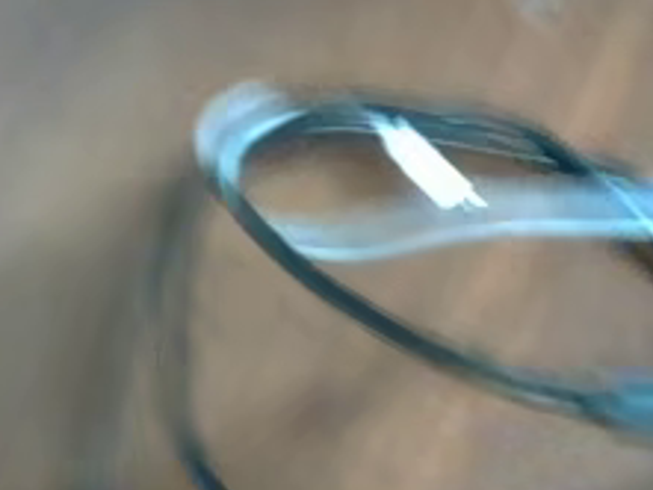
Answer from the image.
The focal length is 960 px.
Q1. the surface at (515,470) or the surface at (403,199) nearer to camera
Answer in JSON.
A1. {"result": "surface at (515,470)"}

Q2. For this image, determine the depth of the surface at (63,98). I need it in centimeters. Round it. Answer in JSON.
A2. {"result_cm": 37}

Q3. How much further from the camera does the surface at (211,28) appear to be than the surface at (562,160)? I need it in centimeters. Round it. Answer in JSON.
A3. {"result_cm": 5}

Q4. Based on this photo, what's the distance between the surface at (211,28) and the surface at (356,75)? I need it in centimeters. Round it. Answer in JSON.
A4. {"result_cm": 6}

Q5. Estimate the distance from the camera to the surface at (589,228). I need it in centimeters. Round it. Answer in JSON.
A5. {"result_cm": 31}

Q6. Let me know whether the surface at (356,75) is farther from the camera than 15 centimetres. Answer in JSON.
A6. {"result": true}

